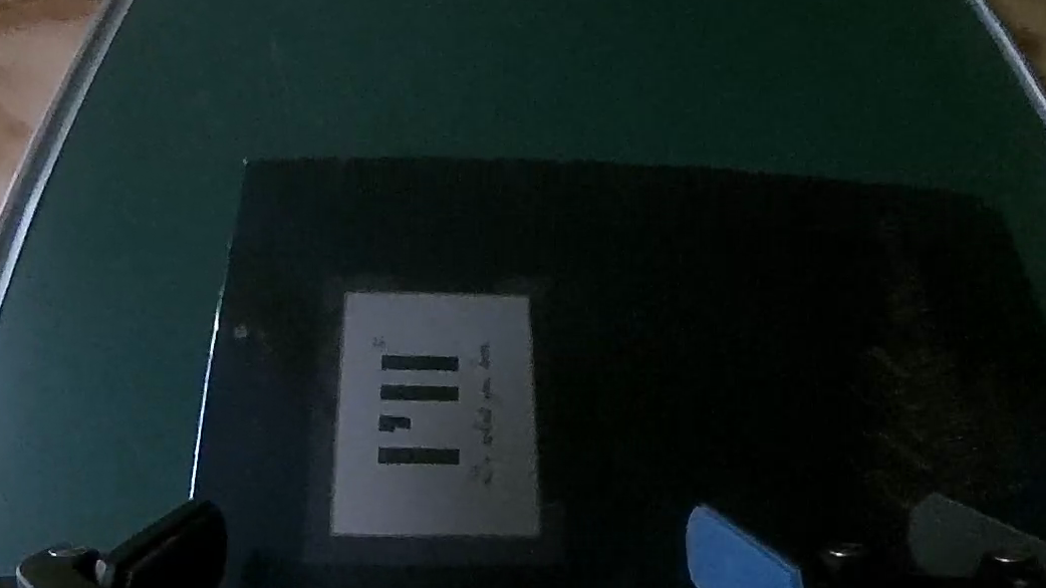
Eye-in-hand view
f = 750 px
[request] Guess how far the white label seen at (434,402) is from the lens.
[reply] 0.183m.
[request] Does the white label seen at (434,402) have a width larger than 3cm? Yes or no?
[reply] Yes.
